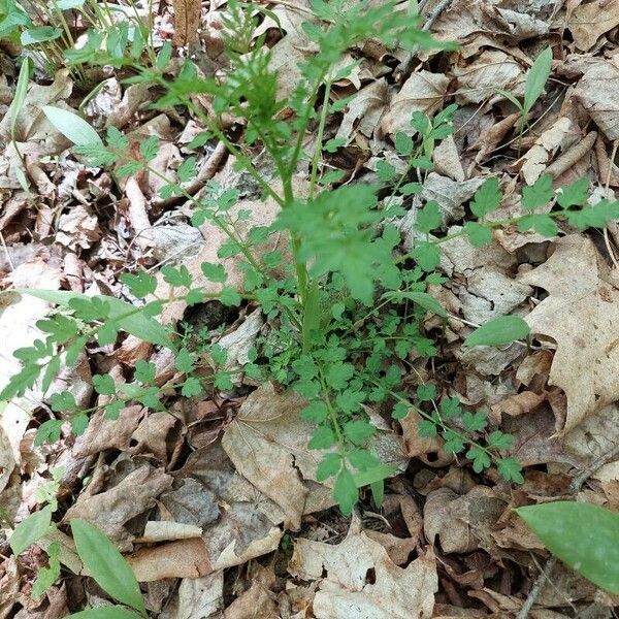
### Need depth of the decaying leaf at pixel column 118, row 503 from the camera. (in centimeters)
39.2

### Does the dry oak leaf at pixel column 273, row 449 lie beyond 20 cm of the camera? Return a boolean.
true

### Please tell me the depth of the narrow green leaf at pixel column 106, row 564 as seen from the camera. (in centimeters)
36.7

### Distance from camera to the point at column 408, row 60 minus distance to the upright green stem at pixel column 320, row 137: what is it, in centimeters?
11.9

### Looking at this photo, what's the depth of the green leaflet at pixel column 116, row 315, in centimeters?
41.2

